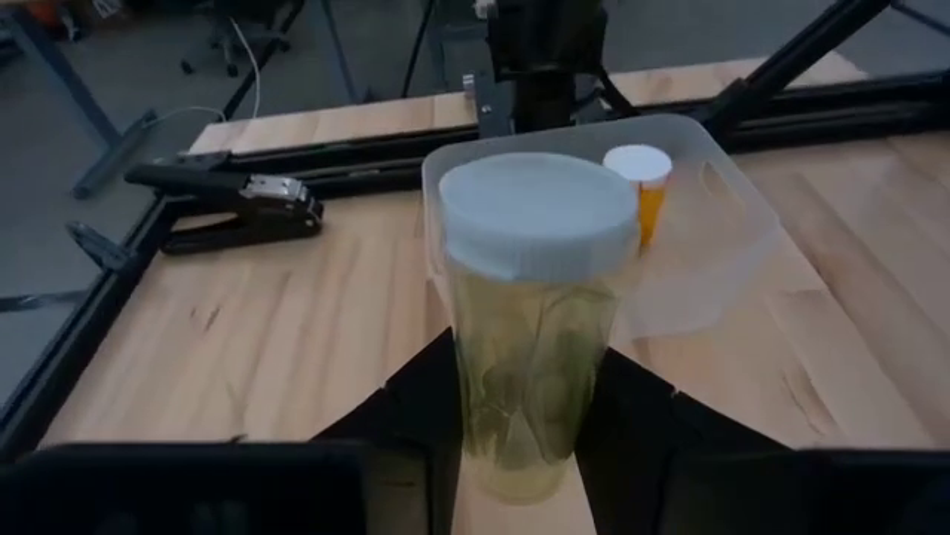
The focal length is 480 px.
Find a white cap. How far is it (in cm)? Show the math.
Position in the image: (539, 208)
Edges: (443, 217), (634, 217)
Span in the image = 634 − 443 = 191 px
True span ≈ 2.5 cm
Depth = focal length × true span ÷ span in the image = 480 × 2.5 ÷ 191 = 6.3 cm
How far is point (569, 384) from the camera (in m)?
0.07
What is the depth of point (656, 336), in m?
0.31
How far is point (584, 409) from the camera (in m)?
0.09
